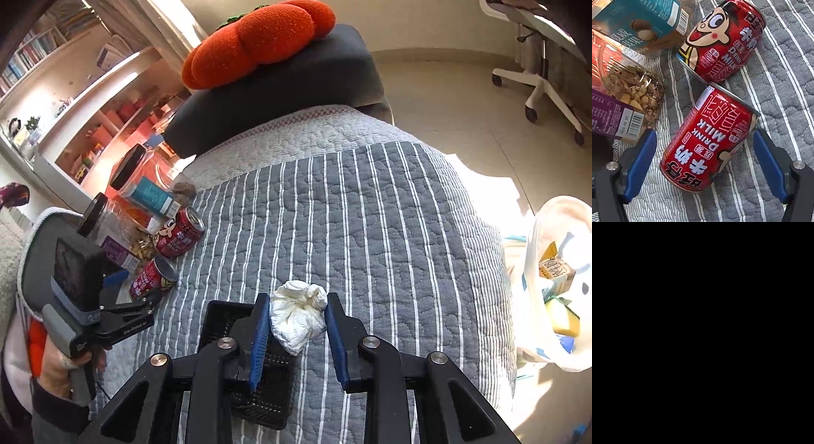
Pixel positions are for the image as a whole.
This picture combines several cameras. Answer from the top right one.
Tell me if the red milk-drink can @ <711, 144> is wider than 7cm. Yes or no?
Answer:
No.
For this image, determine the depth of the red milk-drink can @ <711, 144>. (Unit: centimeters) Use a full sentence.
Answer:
From the viewpoint of this photo, the red milk-drink can @ <711, 144> is 11.4cm away.
